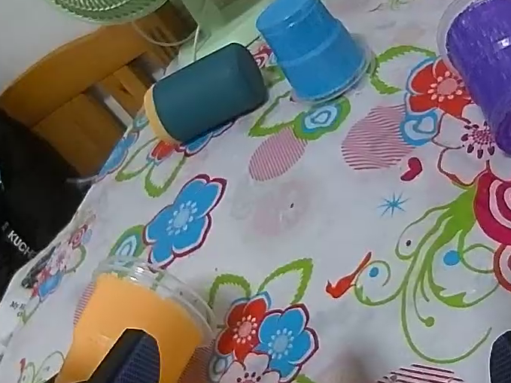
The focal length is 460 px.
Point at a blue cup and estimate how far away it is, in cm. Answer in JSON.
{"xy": [317, 53], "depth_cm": 33.6}
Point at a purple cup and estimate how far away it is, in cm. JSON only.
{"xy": [497, 36], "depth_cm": 21.6}
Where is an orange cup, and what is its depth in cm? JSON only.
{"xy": [137, 294], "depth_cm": 21.0}
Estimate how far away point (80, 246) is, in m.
0.434
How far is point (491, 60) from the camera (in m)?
0.217
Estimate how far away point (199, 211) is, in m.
0.359
